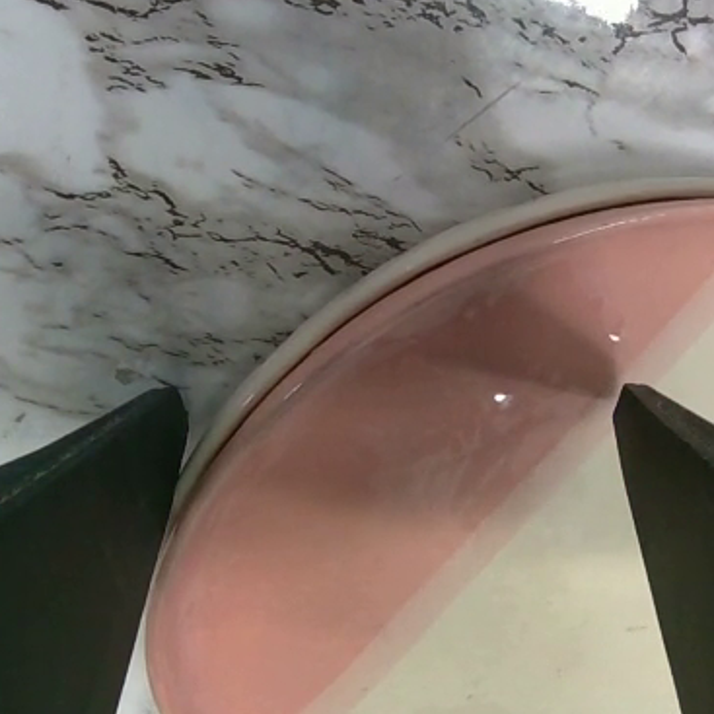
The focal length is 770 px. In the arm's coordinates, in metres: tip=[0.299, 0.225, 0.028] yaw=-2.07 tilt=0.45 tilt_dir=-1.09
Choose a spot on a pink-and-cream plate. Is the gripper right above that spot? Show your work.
Pink-and-cream plate: pixel (403, 582)
Spot straight below the gripper: (391, 394)
Gap right in the image: about 0.002 m
Gap up in the image: about -0.055 m
Image right, in the arm's axes = (cos(yaw), sin(yaw)) = (cos(-2.07), sin(-2.07)) = (-0.479, -0.878)
Image up, in the arm's axes = (-sin(yaw), cos(yaw)) = (0.878, -0.479)
Move = gap right * image right + gap up * image up = 0.002 * (-0.479, -0.878) + (-0.055) * (0.878, -0.479) = (-0.049, 0.025) m
Goal = tip + move = (0.299, 0.225) + (-0.049, 0.025) = (0.250, 0.250) m
Distance to move = sqrt((-0.049)^2 + 0.025^2) = 0.055 m
Lined up (within 0.02 m)? 0.055 >= 0.02, so no
